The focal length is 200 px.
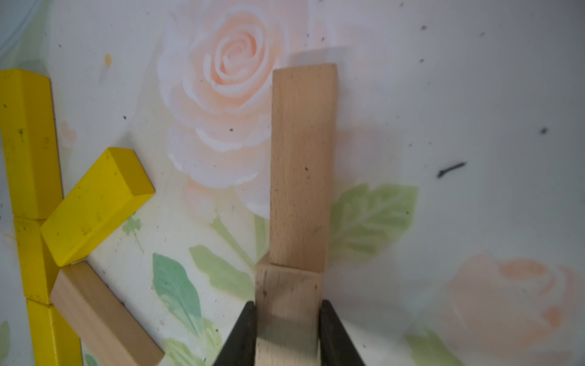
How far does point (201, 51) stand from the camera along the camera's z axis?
10.1cm

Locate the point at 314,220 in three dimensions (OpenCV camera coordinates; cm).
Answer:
(1.1, 1.1, 8.3)

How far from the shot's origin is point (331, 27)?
0.084 metres

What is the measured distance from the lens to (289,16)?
0.088 metres

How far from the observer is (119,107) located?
0.119 meters

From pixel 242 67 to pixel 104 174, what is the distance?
0.096 m

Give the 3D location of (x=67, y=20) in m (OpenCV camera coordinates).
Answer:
(-0.132, -0.095, 0.123)

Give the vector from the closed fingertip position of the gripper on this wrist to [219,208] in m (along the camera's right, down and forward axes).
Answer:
(-0.036, -0.042, 0.013)

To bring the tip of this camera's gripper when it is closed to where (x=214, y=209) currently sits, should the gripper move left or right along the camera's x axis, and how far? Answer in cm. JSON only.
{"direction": "left", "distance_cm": 3.9}

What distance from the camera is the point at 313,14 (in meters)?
0.085

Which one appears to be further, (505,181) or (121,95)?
(121,95)

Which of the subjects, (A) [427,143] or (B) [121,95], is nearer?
(A) [427,143]

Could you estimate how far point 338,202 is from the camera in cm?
9.1

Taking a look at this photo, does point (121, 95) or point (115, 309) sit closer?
point (121, 95)

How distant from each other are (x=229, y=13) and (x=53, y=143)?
0.145 meters

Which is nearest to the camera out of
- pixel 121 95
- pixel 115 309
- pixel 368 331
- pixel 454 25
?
pixel 454 25

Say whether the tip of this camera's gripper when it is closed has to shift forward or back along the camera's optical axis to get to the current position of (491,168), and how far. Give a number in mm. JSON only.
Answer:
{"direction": "back", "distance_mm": 21}

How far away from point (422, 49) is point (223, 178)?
9.8 centimetres

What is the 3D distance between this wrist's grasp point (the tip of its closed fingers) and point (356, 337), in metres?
0.034

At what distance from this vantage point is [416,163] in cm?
8.1

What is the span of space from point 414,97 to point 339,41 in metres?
0.037

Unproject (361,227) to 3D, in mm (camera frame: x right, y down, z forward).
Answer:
(33, 15, 89)

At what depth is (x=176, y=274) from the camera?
12.2 centimetres

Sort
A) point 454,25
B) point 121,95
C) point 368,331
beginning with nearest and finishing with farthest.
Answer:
1. point 454,25
2. point 368,331
3. point 121,95

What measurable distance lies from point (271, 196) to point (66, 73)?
0.513ft

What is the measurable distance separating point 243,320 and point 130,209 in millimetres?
94

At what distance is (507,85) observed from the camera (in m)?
0.071
